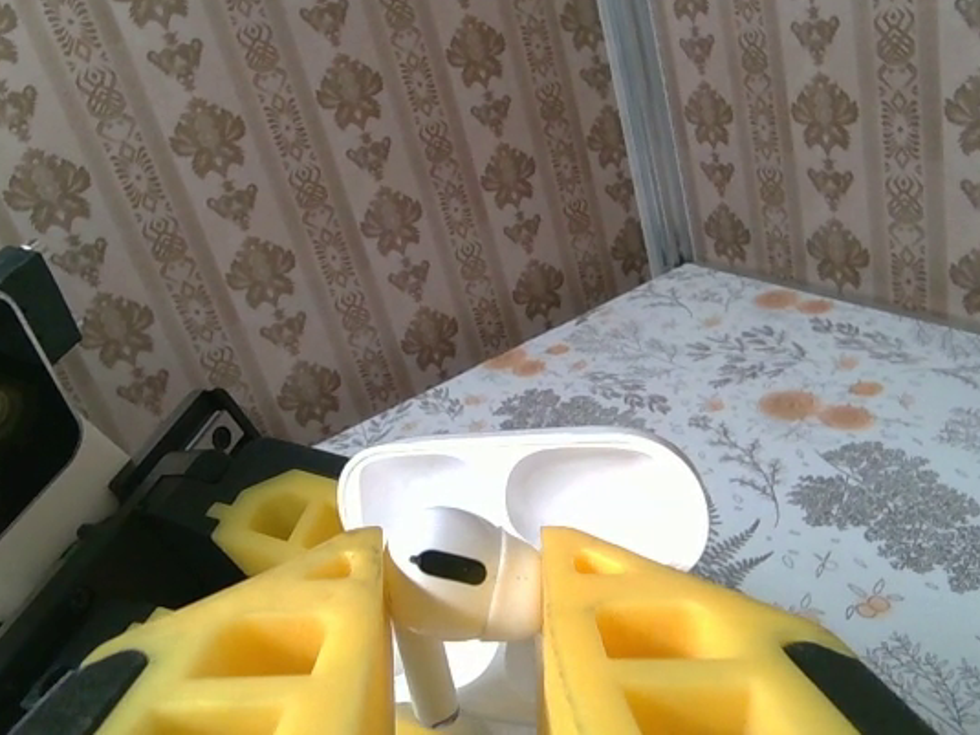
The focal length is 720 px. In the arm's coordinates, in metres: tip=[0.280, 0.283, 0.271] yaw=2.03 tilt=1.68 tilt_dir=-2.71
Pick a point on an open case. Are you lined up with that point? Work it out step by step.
Open case: pixel (598, 490)
Where the gripper would land, going straight down: (494, 657)
Offset right in the image ≈ 0.020 m
Offset up in the image ≈ 0.010 m
Image right, in the arm's axes = (cos(yaw), sin(yaw)) = (cos(2.03), sin(2.03)) = (-0.443, 0.896)
Image up, in the arm's axes = (-sin(yaw), cos(yaw)) = (-0.896, -0.443)
Move = offset right · image right + offset up · image up = 0.020 · (-0.443, 0.896) + 0.010 · (-0.896, -0.443) = (-0.018, 0.013) m
New position = tip + move = (0.280, 0.283) + (-0.018, 0.013) = (0.262, 0.296) m
Distance to move = √((-0.018)² + 0.013²) = 0.022 m
Lined up (within 0.02 m)? 0.022 ≥ 0.02, so no
